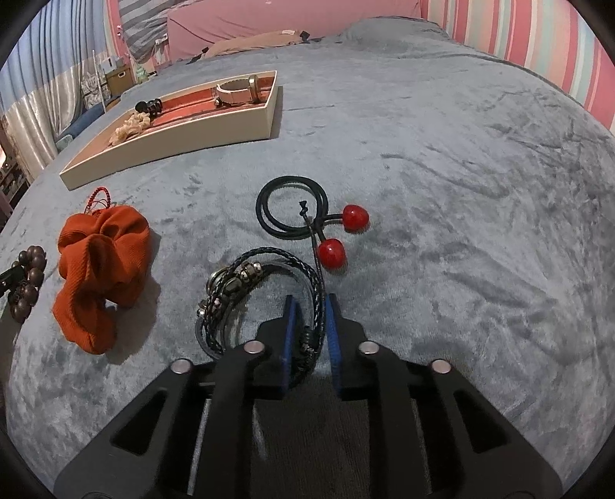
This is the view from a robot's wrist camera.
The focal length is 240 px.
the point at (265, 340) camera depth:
3.1 inches
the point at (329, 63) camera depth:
21.0 inches
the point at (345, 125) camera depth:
9.0 inches
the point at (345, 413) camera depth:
3.3 inches
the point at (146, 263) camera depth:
4.9 inches
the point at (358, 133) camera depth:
8.5 inches
